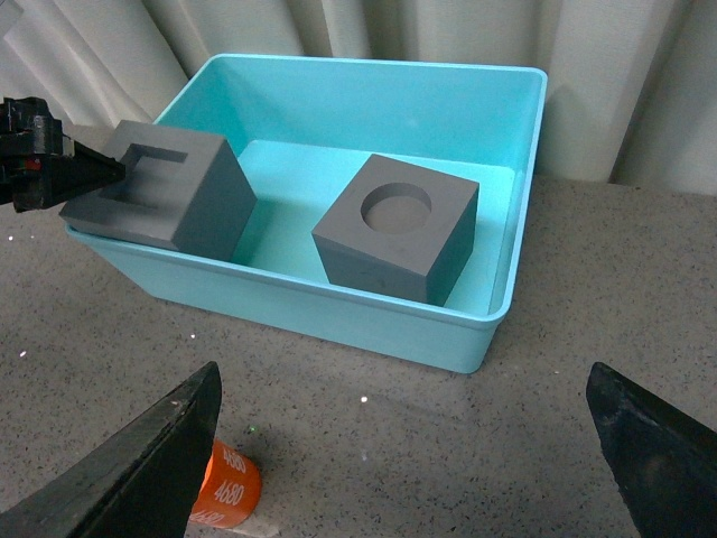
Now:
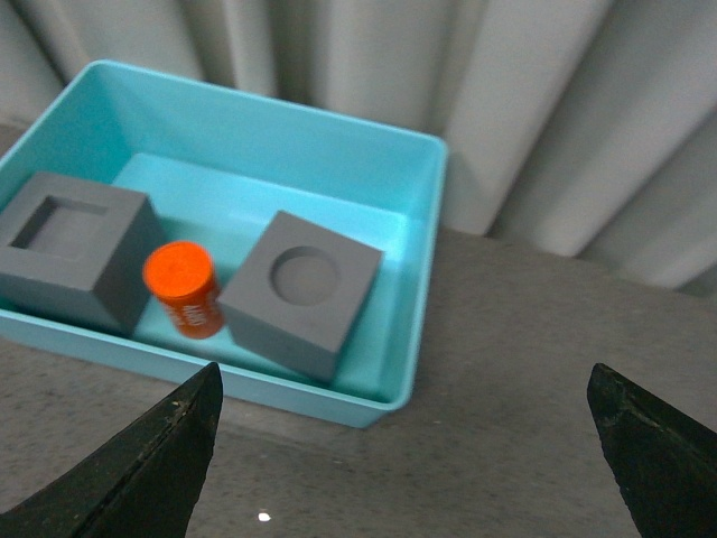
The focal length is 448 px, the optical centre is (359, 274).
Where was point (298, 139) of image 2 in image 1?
[393, 98]
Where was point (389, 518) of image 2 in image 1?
[500, 469]
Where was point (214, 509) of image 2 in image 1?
[315, 446]
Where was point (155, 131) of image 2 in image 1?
[265, 115]
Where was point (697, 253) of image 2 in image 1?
out of view
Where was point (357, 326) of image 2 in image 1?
[461, 274]
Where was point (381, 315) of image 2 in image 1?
[487, 264]
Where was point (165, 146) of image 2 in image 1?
[275, 129]
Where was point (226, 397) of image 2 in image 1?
[328, 343]
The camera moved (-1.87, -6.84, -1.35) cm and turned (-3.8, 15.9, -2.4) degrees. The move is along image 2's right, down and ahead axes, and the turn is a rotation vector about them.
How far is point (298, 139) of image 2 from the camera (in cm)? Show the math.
In image 1: (393, 98)
Lens distortion: small
With the camera's turn undone = (393, 98) rotated by (3.8, -15.9, 2.4) degrees = (275, 58)
Parallax in y = 58 - 139 = -81 px
Pixels from centre = 58 - 274 = -216 px
Depth = (focal length * move down - pixels from centre * move ahead) / parallax = (448 * (-6.84) - (-216) * (-1.35)) / (-81) = (-3064.32 - 291.6) / (-81) = -3355.92 / (-81) = 41.4 cm
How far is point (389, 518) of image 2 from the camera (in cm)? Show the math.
In image 1: (500, 469)
Lens distortion: small
With the camera's turn undone = (500, 469) rotated by (3.8, -15.9, 2.4) degrees = (362, 430)
Parallax in y = 430 - 518 = -88 px
Pixels from centre = 430 - 274 = 156 px
Depth = (focal length * move down - pixels from centre * move ahead) / parallax = (448 * (-6.84) - 156 * (-1.35)) / (-88) = (-3064.32 - (-210.6)) / (-88) = -2853.72 / (-88) = 32.4 cm
